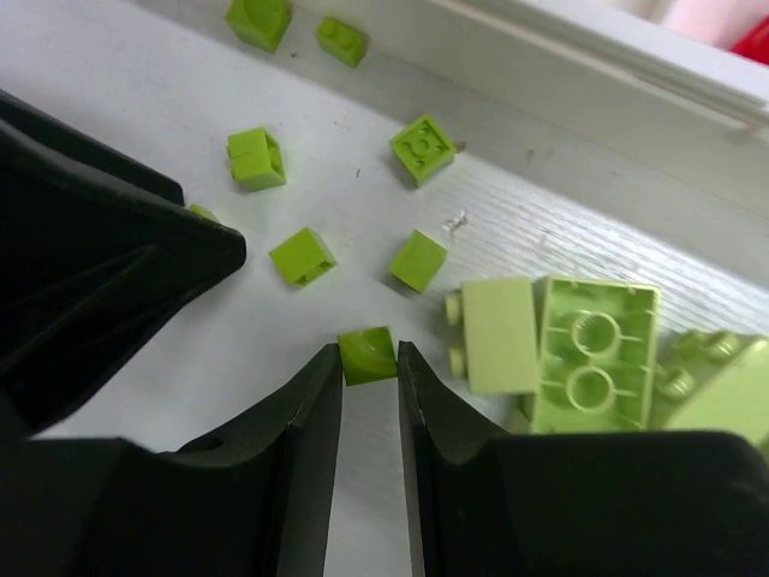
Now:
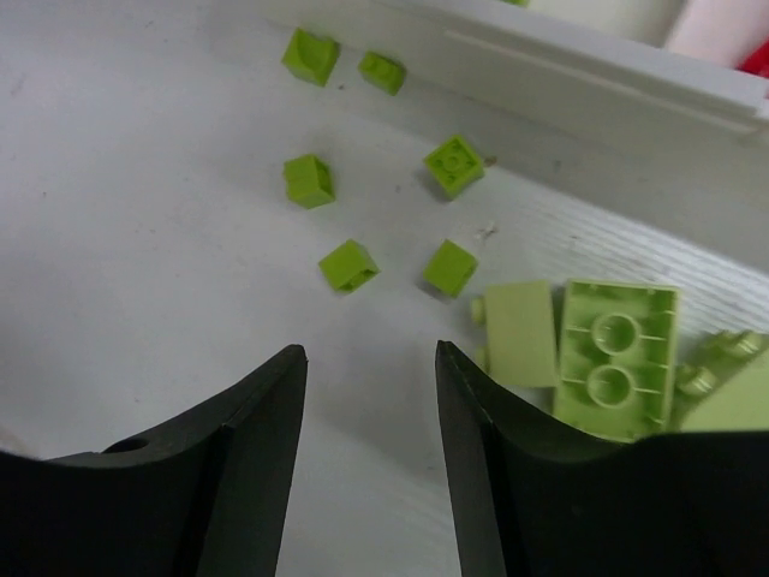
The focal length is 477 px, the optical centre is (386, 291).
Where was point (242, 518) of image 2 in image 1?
on the gripper
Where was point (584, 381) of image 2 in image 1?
[563, 384]
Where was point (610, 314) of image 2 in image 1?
[591, 313]
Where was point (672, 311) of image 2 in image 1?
[652, 311]
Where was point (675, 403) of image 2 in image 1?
[654, 405]
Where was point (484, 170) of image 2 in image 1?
[454, 156]
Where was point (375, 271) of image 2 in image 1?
[332, 263]
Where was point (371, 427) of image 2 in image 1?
hidden
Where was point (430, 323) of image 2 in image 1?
[394, 322]
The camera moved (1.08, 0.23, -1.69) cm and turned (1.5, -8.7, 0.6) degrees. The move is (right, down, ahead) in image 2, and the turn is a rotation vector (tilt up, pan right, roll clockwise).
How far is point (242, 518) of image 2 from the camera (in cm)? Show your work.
In image 1: it moves with the camera, so can't triangulate
Depth ≈ 8.4 cm
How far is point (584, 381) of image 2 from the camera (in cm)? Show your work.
In image 1: (563, 384)
Lens distortion: small
Without the rotation = (563, 384) rotated by (-1.5, 8.7, -0.6) degrees = (654, 402)
Shift in x = 654 − 584 = 70 px
Pixels from centre = 654 − 386 = 268 px
Depth = (focal length × move right − pixels from centre × move ahead) / shift = (477 × 1.08 − 268 × (-1.69)) / 70 = (515.16 − (-452.92)) / 70 = 968.08 / 70 = 13.8 cm
